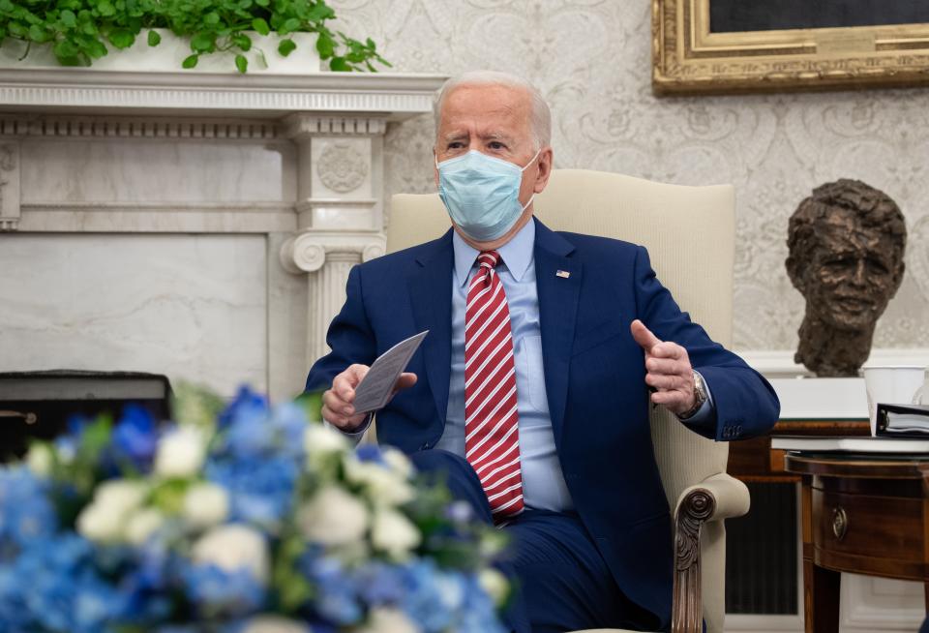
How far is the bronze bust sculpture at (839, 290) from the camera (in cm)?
677.0
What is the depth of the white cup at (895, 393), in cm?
645.6
